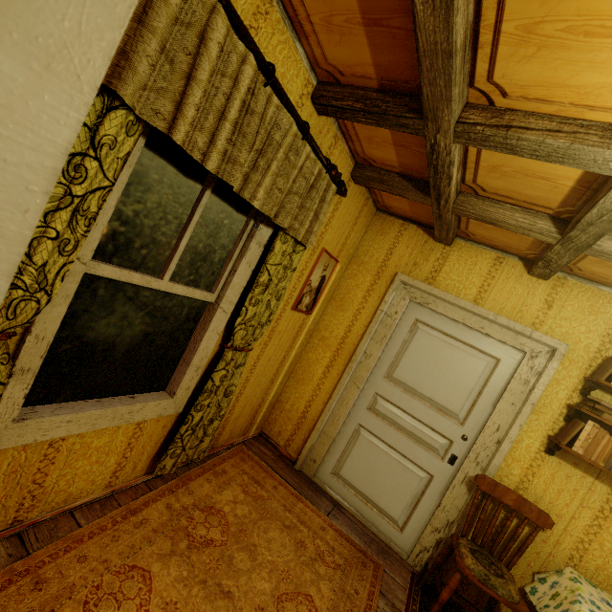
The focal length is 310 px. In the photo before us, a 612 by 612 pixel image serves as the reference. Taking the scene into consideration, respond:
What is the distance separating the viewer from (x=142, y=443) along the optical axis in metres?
2.03

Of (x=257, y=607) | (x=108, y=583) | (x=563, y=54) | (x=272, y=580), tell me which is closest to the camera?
(x=563, y=54)

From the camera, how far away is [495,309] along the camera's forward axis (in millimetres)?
2789

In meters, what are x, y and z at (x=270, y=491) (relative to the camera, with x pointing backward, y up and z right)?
(-2.74, -1.67, -0.32)

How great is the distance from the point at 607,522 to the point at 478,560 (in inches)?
40.4

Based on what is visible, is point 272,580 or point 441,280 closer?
point 272,580

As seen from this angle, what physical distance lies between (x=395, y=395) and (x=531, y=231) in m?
1.84

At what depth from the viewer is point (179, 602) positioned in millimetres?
1611

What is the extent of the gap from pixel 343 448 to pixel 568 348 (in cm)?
220

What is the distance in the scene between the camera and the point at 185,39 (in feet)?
3.41

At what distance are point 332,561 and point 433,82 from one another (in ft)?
10.2

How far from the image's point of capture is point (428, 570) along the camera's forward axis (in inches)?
99.6

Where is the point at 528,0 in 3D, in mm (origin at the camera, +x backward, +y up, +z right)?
(-968, 966, 703)

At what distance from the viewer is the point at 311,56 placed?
5.51 feet

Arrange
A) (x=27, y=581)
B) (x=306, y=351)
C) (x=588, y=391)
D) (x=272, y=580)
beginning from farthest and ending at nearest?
1. (x=306, y=351)
2. (x=588, y=391)
3. (x=272, y=580)
4. (x=27, y=581)

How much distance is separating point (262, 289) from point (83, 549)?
1.74 meters

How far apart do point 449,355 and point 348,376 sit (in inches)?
39.6

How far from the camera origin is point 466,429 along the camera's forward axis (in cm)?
278

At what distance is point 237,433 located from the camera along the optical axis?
3.12 meters

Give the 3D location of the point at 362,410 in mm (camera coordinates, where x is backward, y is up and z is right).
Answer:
(-3188, -1091, 593)

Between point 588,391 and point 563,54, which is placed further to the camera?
point 588,391

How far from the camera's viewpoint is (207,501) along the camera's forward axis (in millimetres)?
2307

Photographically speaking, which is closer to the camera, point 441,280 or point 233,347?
point 233,347
